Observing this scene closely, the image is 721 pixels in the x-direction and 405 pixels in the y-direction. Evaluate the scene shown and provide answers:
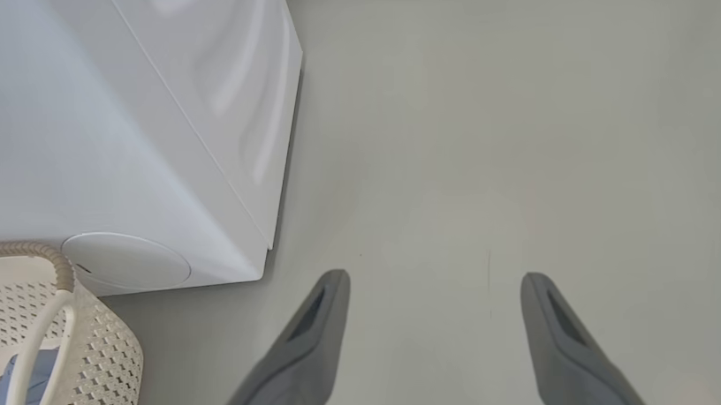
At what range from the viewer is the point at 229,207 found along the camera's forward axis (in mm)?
390

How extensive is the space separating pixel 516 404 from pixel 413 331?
0.106 metres

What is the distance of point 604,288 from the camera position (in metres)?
0.365

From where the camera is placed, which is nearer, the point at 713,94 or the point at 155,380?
the point at 155,380

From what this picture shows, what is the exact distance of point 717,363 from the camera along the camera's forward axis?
0.302 metres

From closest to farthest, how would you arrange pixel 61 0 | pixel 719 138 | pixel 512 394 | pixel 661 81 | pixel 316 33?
pixel 61 0 → pixel 512 394 → pixel 719 138 → pixel 661 81 → pixel 316 33

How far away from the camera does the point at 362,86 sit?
0.622 meters

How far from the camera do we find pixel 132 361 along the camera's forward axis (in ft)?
1.341

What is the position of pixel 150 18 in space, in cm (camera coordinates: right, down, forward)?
(-13.8, -12.2, 30.7)

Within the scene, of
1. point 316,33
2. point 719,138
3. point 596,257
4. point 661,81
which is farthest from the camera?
point 316,33

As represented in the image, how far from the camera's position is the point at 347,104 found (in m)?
0.604

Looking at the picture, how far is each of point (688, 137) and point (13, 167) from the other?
62.1 centimetres

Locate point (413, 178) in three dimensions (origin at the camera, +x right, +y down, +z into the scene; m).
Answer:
(0.061, -0.027, 0.497)

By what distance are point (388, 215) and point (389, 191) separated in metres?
0.034

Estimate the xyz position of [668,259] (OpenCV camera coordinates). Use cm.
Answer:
(28.5, 5.3, 36.5)

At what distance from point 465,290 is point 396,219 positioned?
112 mm

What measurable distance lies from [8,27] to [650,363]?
472 mm

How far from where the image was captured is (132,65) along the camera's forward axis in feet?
0.943

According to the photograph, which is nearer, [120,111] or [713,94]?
[120,111]

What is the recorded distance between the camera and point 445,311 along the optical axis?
15.30 inches

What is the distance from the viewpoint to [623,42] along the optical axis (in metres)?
0.564

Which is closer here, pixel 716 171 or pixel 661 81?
pixel 716 171

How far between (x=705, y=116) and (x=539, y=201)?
9.34 inches
